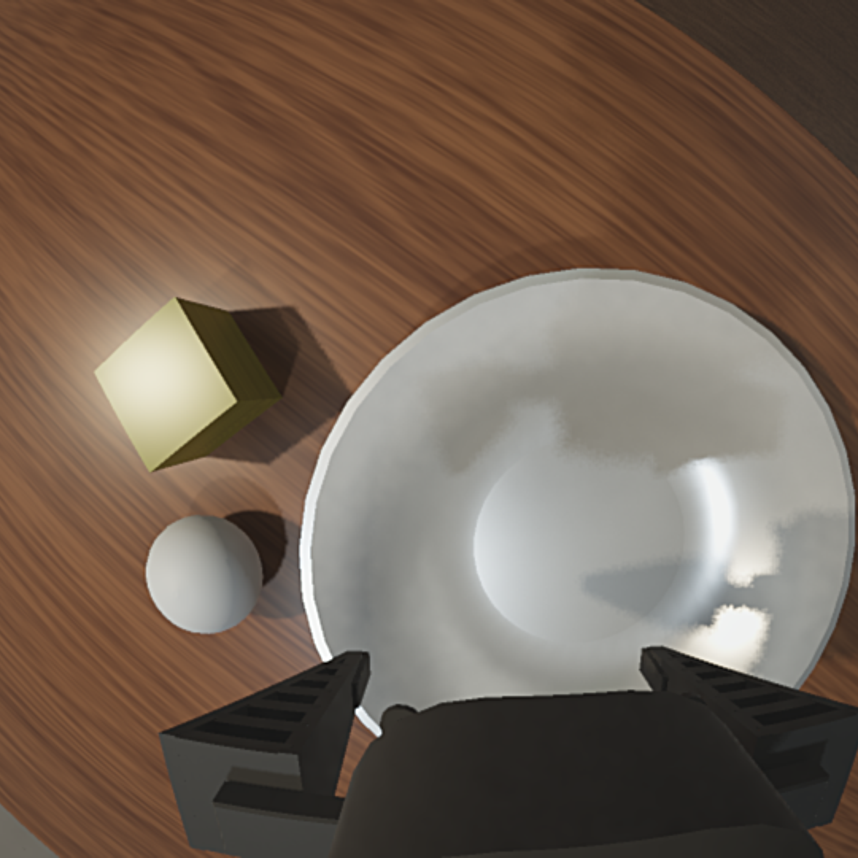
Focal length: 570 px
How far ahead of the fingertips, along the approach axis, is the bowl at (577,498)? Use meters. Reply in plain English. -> Only counting the approach direction, the bowl at (577,498) is forward of the fingertip plane by 0.077 meters.
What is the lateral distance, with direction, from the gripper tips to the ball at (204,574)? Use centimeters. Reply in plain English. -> Measured sideways from the fingers, the position of the ball at (204,574) is 9.3 centimeters to the left.
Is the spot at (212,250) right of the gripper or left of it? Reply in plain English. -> The spot at (212,250) is positioned to the gripper's left.
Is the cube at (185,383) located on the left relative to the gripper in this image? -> Yes
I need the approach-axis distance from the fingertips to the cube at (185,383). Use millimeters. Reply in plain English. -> Measured along the approach axis, the fingertips are short of the cube at (185,383) by 45 millimeters.
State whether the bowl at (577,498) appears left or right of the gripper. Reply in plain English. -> Aligning the TCP with the bowl at (577,498) requires a shift to the right.
